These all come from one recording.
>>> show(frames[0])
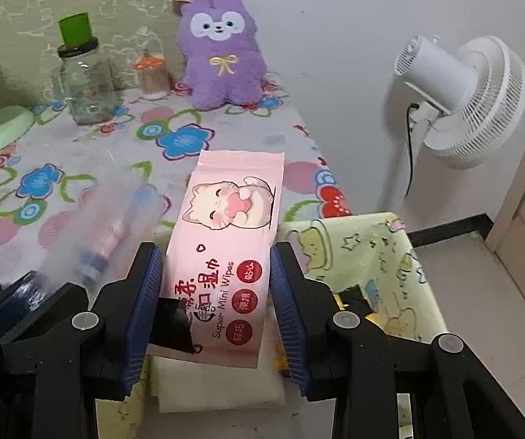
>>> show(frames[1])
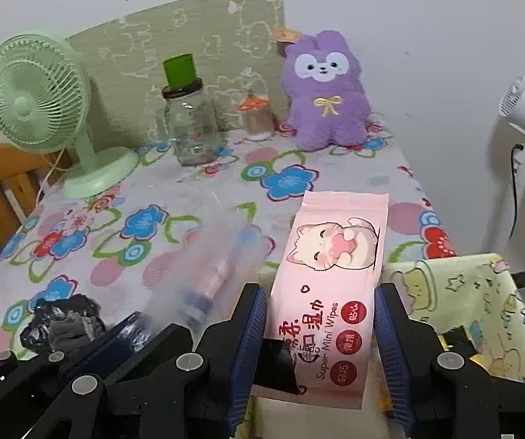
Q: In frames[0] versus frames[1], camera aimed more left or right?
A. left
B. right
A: B
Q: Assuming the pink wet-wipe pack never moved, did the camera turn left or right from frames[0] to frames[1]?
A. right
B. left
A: B
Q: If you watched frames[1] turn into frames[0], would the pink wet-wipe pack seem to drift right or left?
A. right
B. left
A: B
